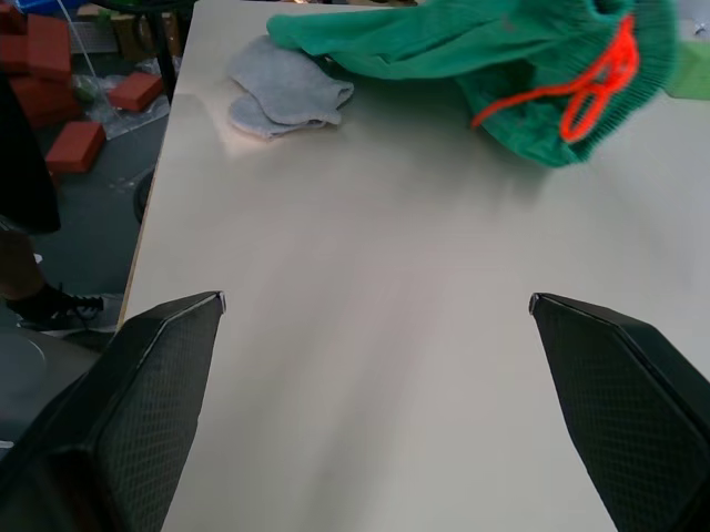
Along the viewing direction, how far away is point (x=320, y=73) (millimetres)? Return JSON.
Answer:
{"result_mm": 427}
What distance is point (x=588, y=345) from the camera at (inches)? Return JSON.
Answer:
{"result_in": 3}
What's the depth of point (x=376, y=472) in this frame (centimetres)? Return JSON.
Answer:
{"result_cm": 20}
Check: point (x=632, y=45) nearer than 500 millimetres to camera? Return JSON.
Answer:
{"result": true}
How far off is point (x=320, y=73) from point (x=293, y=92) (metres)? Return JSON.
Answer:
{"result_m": 0.04}
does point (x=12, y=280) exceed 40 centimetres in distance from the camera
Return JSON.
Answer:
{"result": true}
